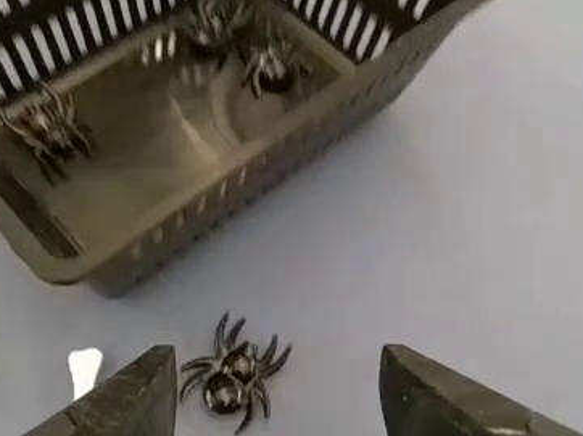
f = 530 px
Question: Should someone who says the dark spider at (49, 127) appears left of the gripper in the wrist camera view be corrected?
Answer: no

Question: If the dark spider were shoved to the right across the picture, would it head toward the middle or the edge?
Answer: the middle

